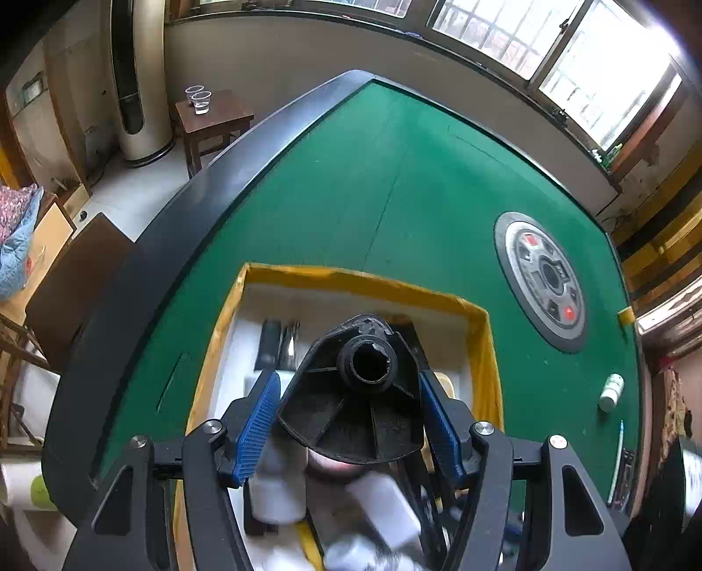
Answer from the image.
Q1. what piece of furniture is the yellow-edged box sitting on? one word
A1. Table

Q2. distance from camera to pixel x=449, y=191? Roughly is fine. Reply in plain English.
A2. 0.32 m from the camera.

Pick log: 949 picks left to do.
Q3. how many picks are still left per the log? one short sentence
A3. There are 949 picks left.

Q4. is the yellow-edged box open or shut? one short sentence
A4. The box is open.

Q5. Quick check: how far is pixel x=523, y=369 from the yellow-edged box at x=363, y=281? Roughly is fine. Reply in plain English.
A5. Best guess: 0.20 m.

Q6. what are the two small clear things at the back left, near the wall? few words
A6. Clear drinking cups

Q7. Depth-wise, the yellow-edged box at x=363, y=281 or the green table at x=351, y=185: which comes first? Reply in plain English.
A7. The nearer one is the yellow-edged box.

